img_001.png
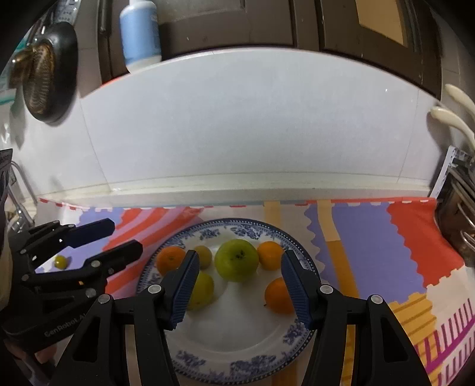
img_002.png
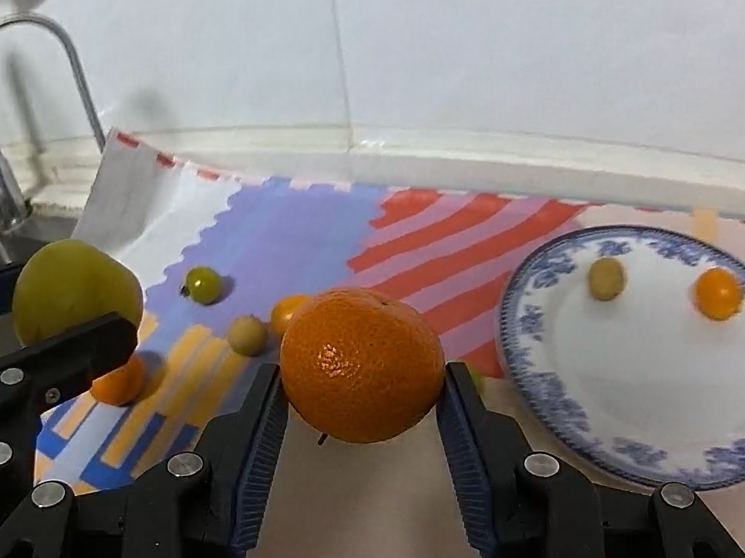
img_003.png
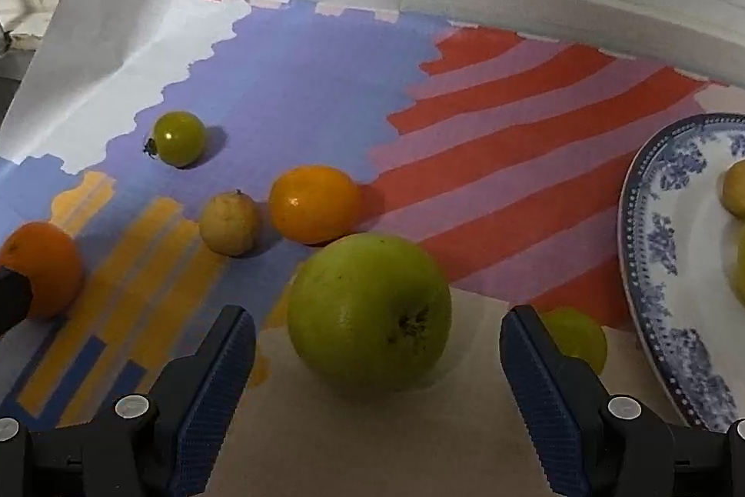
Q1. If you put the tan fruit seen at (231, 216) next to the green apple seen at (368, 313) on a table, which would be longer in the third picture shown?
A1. the green apple

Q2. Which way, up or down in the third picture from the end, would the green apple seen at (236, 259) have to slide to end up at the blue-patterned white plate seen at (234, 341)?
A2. down

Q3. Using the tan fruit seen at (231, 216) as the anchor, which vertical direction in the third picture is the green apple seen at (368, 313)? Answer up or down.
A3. down

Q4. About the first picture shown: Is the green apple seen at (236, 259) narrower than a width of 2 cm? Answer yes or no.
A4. no

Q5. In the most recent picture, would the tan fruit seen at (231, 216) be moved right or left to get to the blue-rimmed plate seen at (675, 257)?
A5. right

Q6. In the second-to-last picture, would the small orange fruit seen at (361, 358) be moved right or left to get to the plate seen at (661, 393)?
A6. right

